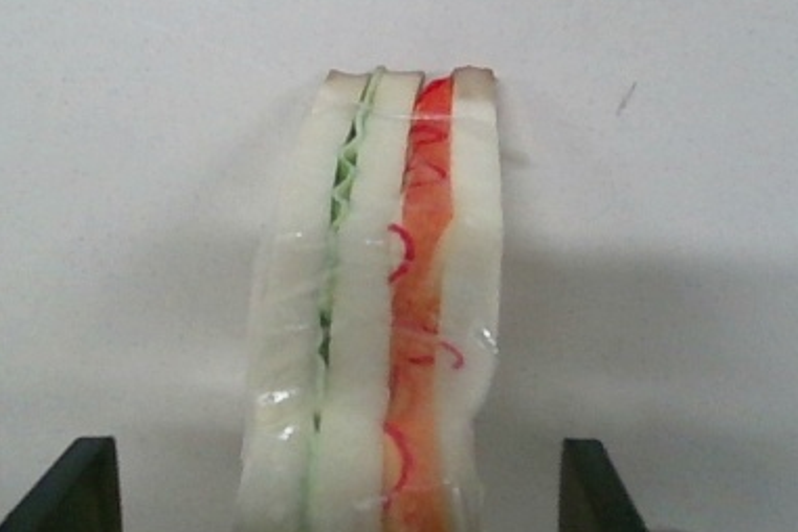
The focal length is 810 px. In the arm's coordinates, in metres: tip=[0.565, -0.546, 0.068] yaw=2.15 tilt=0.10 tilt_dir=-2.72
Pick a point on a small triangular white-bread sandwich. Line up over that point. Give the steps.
Small triangular white-bread sandwich: pixel (378, 396)
Going straight down, the gripper lands at: (345, 457)
Offset right in the image ~ 0.007 m
Offset up in the image ~ 0.017 m
Image right, in the arm's axes = (cos(yaw), sin(yaw)) = (cos(2.15), sin(2.15)) = (-0.547, 0.837)
Image up, in the arm's axes = (-sin(yaw), cos(yaw)) = (-0.837, -0.547)
Move = offset right * image right + offset up * image up = 0.007 * (-0.547, 0.837) + 0.017 * (-0.837, -0.547) = (-0.018, -0.003) m
New position = tip + move = (0.565, -0.546) + (-0.018, -0.003) = (0.547, -0.549) m
Length of the move = sqrt((-0.018)**2 + (-0.003)**2) = 0.018 m
Lined up already (within 0.02 m)? 0.018 < 0.02, so yes
